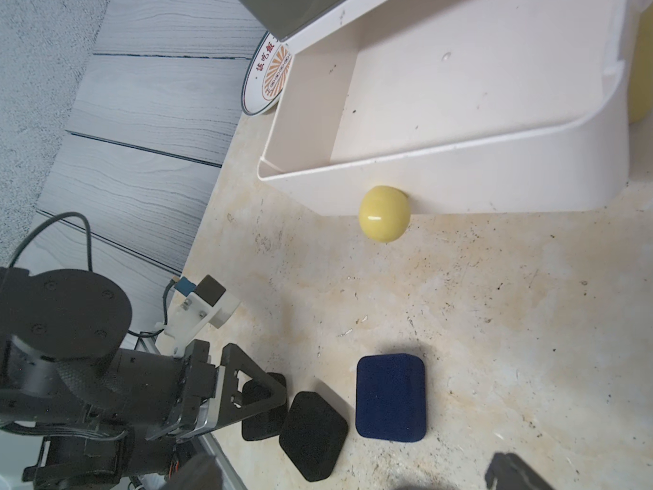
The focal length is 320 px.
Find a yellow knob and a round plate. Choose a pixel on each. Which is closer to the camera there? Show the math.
Yellow knob: at (384, 215), depth ≈ 16.5 cm
Round plate: at (270, 66), depth ≈ 57.4 cm
Compare the depths: 16.5 < 57.4
Answer: yellow knob
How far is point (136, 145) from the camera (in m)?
0.600
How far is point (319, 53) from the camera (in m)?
0.237
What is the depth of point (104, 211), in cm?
59.3
